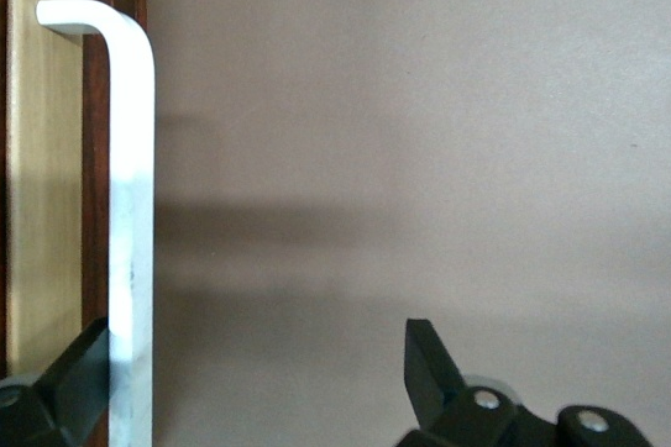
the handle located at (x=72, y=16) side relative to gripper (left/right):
left
